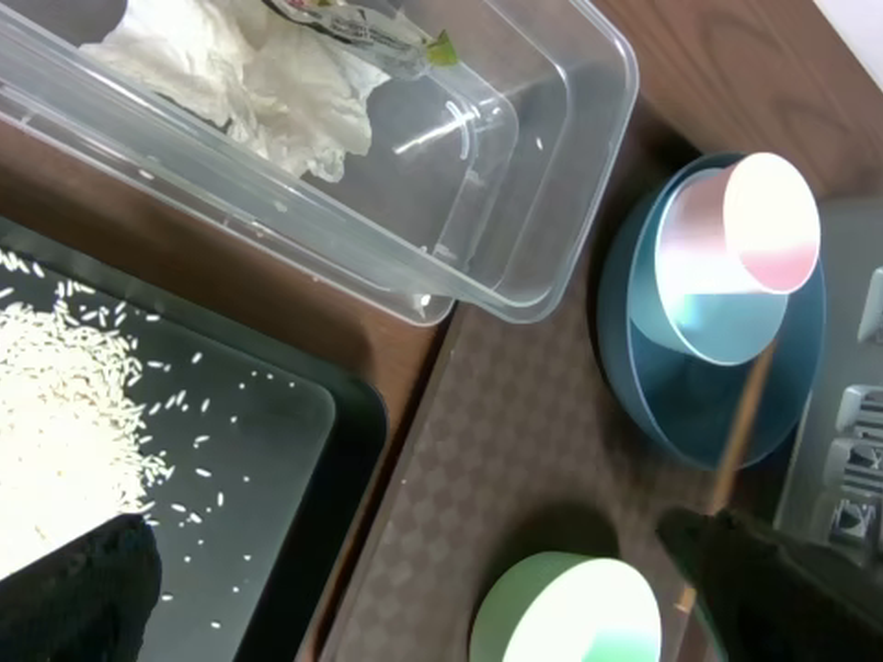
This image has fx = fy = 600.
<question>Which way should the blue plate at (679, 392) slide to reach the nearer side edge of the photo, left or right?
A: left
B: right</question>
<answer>B</answer>
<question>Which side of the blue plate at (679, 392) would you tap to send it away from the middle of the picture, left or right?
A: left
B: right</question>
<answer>A</answer>
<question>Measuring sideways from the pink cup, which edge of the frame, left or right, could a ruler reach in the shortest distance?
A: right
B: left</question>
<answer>A</answer>
